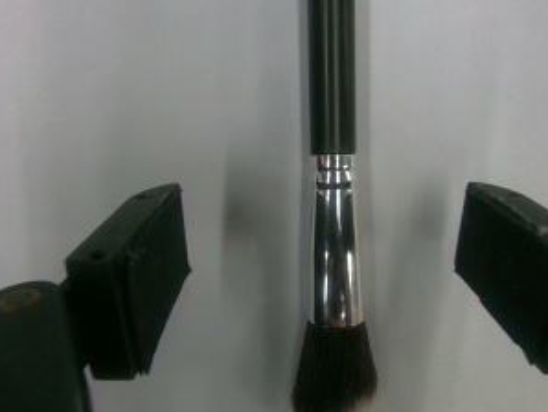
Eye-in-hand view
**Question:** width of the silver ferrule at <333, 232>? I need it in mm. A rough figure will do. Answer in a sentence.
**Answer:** Side to side, the width of the silver ferrule at <333, 232> is about 11 mm.

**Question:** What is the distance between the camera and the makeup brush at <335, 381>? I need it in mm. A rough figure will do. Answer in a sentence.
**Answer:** From the look of it, the makeup brush at <335, 381> is 106 mm from the camera.

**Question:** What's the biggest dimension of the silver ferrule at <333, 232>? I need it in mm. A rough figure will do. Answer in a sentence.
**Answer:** Measured along its longest side, the silver ferrule at <333, 232> is about 43 mm.

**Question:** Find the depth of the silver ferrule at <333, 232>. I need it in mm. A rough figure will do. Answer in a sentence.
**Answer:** The distance between the lens and the silver ferrule at <333, 232> is 104 mm.

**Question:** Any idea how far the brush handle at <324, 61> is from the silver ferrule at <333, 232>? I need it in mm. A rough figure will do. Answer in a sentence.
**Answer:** A straight line from the brush handle at <324, 61> to the silver ferrule at <333, 232> would be 43 mm long.

